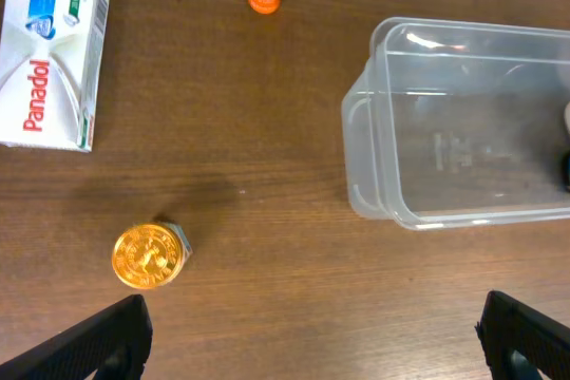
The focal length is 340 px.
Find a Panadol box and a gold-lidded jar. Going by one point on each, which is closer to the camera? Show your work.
Panadol box: at (49, 69), depth ≈ 22.3 cm
Gold-lidded jar: at (149, 257), depth ≈ 20.3 cm
Compare the depths: 20.3 < 22.3
Closer to the camera: gold-lidded jar
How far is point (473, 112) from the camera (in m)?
0.335
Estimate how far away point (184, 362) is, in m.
0.248
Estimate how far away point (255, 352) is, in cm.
26.1
